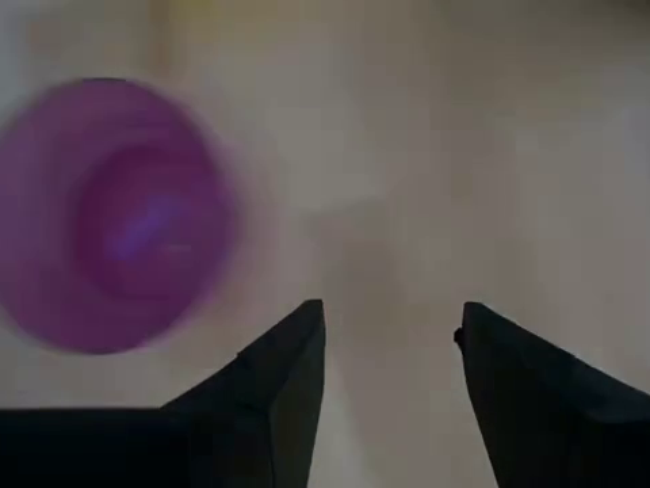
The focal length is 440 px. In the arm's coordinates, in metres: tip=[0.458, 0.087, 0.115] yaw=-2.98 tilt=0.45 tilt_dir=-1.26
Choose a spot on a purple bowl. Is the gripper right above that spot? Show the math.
Purple bowl: at (106, 209)
Going straight down, the gripper lands at: (383, 302)
Gap right in the image ≈ -0.144 m
Gap up in the image ≈ 0.048 m
Image right, in the arm's axes = (cos(yaw), sin(yaw)) = (cos(-2.98), sin(-2.98)) = (-0.987, -0.161)
Image up, in the arm's axes = (-sin(yaw), cos(yaw)) = (0.161, -0.987)
Move = gap right × image right + gap up × image up = -0.144 × (-0.987, -0.161) + 0.048 × (0.161, -0.987) = (0.150, -0.024) m
Goal = tip + move = (0.458, 0.087) + (0.150, -0.024) = (0.608, 0.063) m
Length of the move = √(0.150² + (-0.024)²) = 0.152 m
Lined up (within 0.02 m)? 0.152 ≥ 0.02, so no
